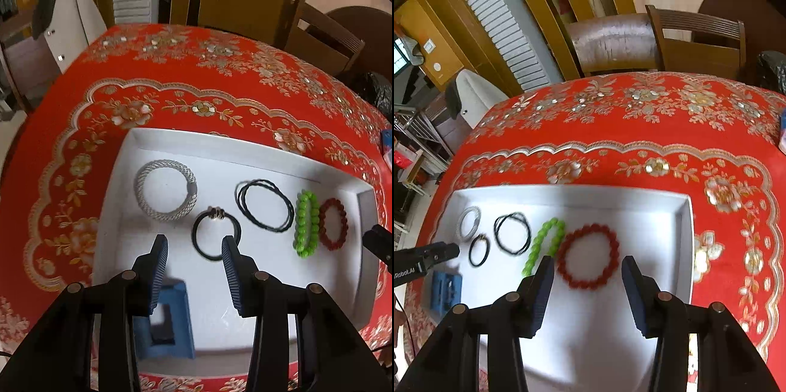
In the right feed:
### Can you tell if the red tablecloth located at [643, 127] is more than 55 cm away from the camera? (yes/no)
no

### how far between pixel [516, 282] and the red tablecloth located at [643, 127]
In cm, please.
Estimated: 26 cm.

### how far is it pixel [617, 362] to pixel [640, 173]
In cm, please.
Looks like 20 cm.

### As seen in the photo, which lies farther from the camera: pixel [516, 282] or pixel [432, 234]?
Looks like pixel [432, 234].

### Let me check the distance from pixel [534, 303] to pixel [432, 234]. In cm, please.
Somewhere around 36 cm.

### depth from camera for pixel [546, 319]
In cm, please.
That's 15 cm.

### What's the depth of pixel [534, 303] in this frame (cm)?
Maybe 7 cm.

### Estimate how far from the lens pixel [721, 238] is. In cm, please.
That's 15 cm.

